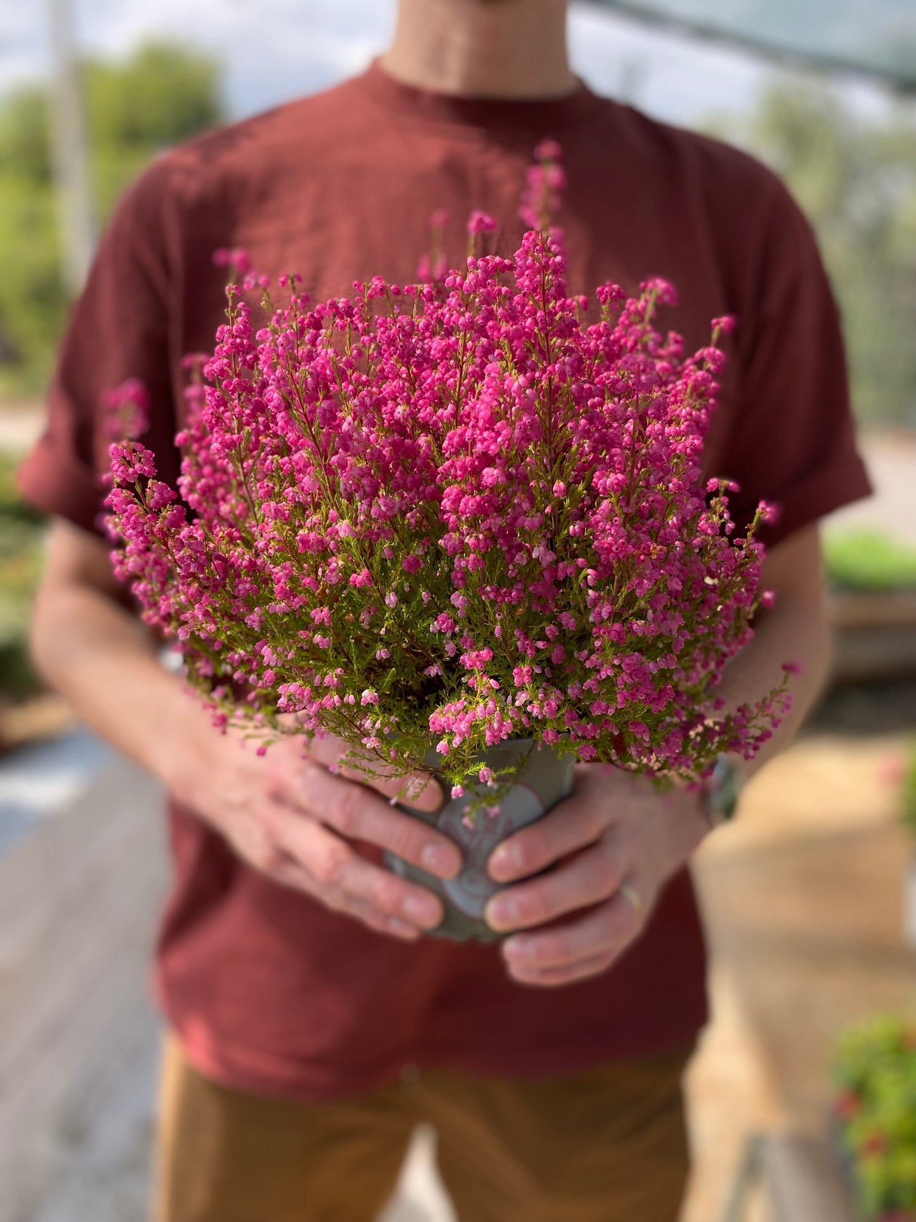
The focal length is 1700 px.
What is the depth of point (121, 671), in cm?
110.2
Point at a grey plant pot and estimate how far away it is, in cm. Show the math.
Location: (487, 834)
Opposite edges: (432, 931), (544, 746)
Size in the image = sqrt((544 - 432)^2 + (931 - 746)^2) = 216 px
Real size ≈ 11.8 cm
Depth = focal length * real size / size in the image = 1700 * 11.8 / 216 = 92.9 cm
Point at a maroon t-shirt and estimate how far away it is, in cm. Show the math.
Location: (336, 234)
Opposite edges: (366, 1085), (490, 103)
Size in the image = sqrt((490 - 366)^2 + (1085 - 103)^2) = 990 px
Real size ≈ 62.2 cm
Depth = focal length * real size / size in the image = 1700 * 62.2 / 990 = 106.8 cm
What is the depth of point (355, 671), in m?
0.779
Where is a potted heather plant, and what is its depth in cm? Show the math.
Location: (457, 536)
Opposite edges: (115, 396), (781, 689)
Size in the image = sqrt((781 - 115)^2 + (689 - 396)^2) = 728 px
Real size ≈ 33.1 cm
Depth = focal length * real size / size in the image = 1700 * 33.1 / 728 = 77.3 cm
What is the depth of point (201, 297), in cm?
103.3
